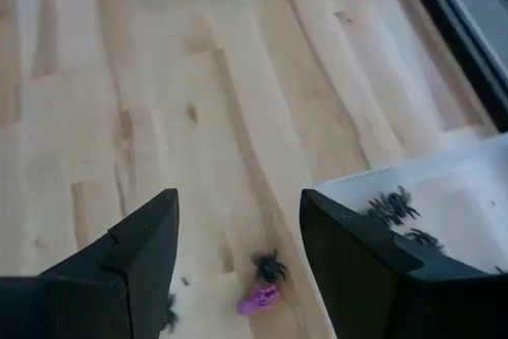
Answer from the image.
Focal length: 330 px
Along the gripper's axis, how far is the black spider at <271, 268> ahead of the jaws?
0.13 meters
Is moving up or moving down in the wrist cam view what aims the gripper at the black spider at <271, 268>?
Down
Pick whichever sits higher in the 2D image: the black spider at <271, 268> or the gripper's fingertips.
The gripper's fingertips
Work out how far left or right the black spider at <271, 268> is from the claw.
Right by 0.04 meters
